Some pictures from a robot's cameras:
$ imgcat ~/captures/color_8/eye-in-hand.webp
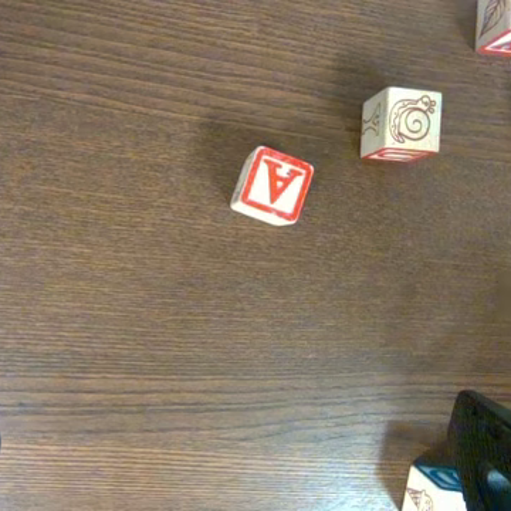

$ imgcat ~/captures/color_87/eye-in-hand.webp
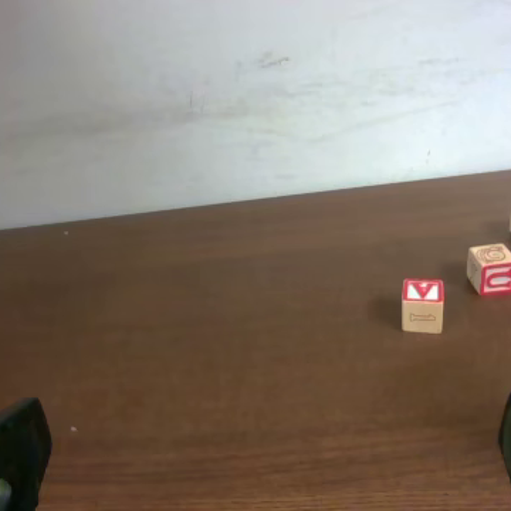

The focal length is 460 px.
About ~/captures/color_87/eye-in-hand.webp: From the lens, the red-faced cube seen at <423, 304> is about 34.7 cm away.
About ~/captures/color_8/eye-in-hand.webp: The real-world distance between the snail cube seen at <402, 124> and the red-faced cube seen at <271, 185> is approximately 7.5 cm.
